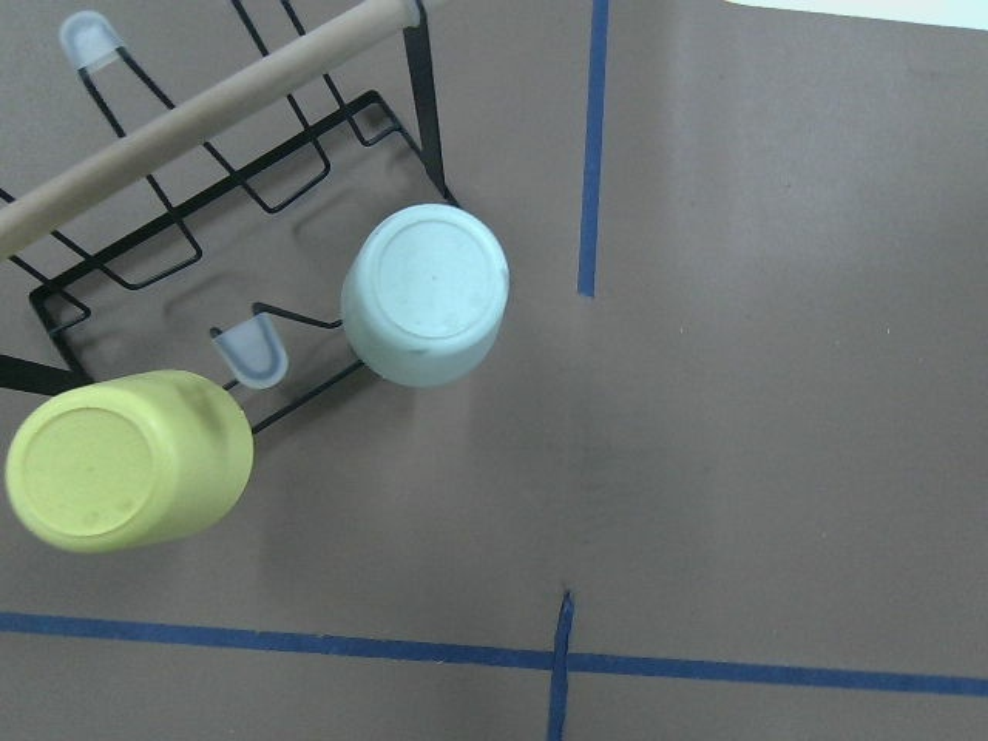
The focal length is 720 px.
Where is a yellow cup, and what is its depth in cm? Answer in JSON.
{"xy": [127, 459], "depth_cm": 24.7}
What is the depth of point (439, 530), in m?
0.40
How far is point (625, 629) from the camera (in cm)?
40.1
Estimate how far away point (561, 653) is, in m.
0.40
